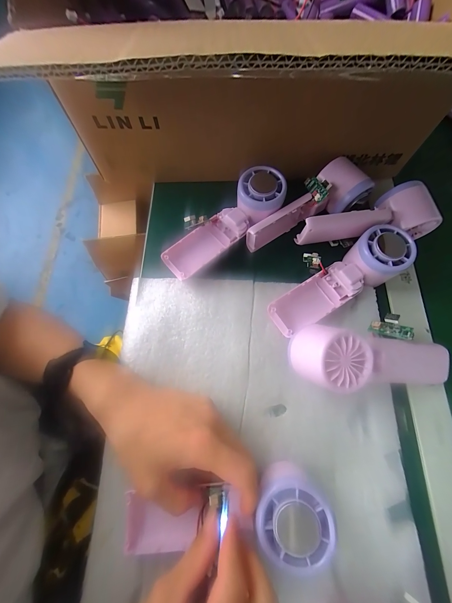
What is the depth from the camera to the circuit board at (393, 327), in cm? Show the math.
Opposite edges: (369, 326), (414, 333)
Physical size across the line of sight ≈ 4.7 cm
Size in the image = √((414 - 369)² + (333 - 326)²) = 46 px
Focal length ≈ 250 px
Distance = focal length · physical size / size in the image = 250 · 4.7 / 46 = 25.5 cm
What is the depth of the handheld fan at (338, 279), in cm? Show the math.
Opposite edges: (279, 330), (407, 233)
Physical size across the line of sight ≈ 18.0 cm
Size in the image = √((407 - 279)² + (330 - 233)²) = 161 px
Distance = focal length · physical size / size in the image = 250 · 18.0 / 161 = 28.0 cm
